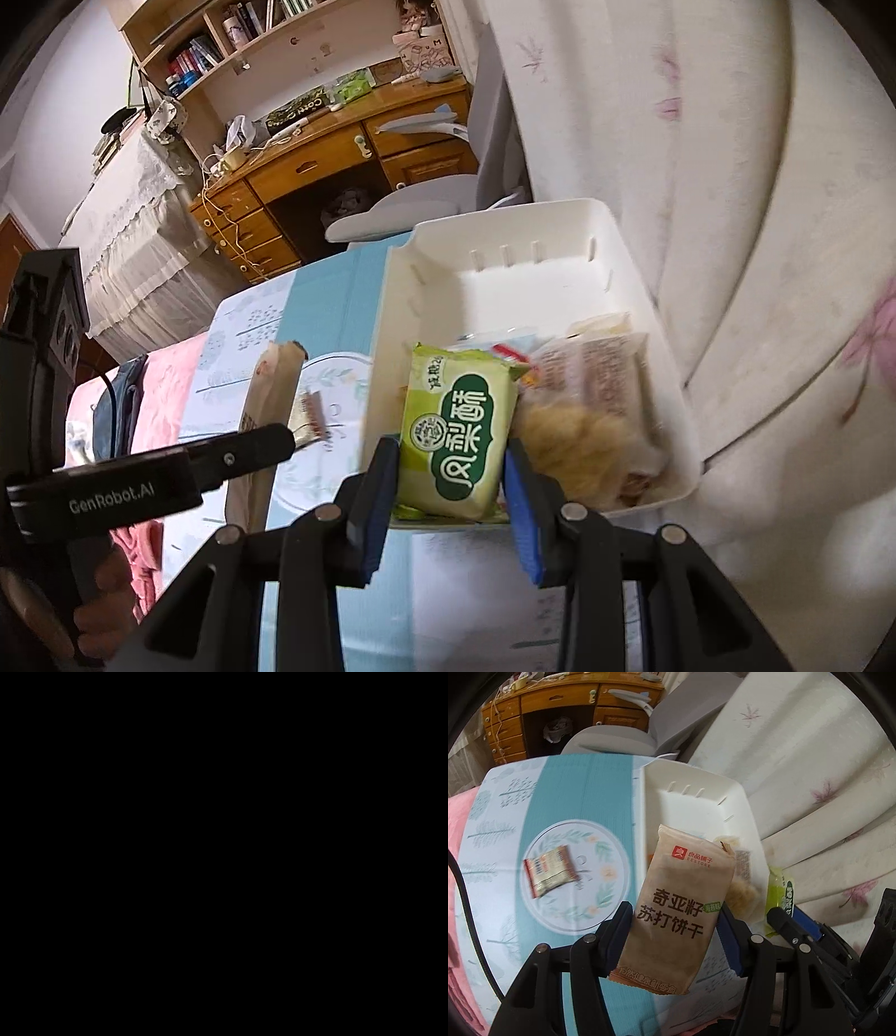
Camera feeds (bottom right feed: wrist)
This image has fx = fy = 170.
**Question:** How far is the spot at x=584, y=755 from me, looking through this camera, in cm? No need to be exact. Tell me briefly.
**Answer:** Somewhere near 33 centimetres.

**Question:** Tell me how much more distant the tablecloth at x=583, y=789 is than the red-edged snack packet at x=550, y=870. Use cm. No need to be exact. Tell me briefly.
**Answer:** 7 centimetres, approximately.

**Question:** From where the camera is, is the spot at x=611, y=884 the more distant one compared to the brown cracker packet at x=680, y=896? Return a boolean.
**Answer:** True

